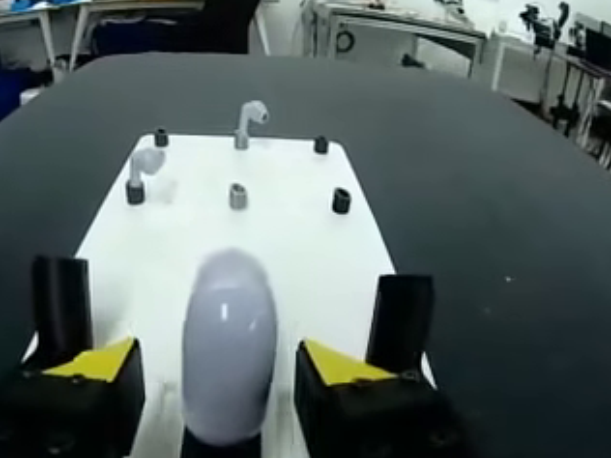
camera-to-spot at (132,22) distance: 2.0 meters
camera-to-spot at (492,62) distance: 2.7 meters
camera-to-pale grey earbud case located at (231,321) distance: 0.1 meters
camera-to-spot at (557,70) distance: 3.0 meters
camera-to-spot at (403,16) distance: 2.1 meters
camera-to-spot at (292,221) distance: 0.2 meters
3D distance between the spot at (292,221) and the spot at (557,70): 3.9 meters
